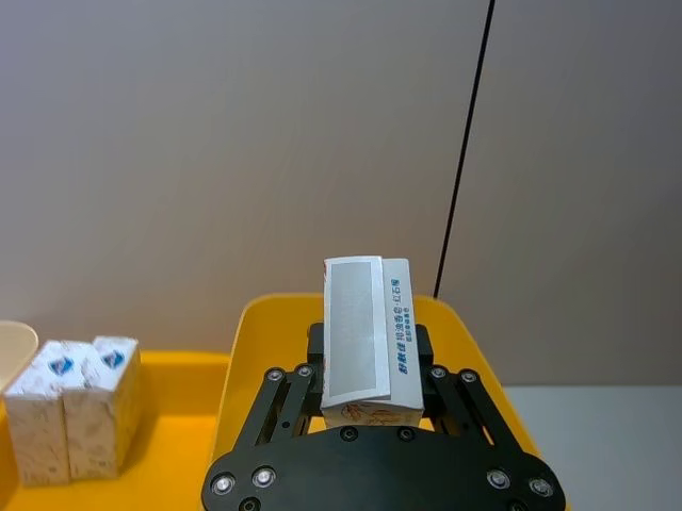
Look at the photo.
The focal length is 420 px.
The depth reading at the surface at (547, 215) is 390 mm.
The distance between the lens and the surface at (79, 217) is 359 mm.
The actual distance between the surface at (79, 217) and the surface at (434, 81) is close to 319 mm.
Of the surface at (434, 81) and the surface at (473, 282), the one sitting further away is the surface at (473, 282).
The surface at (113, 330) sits 415 mm from the camera.
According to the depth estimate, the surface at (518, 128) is 351 mm from the camera.
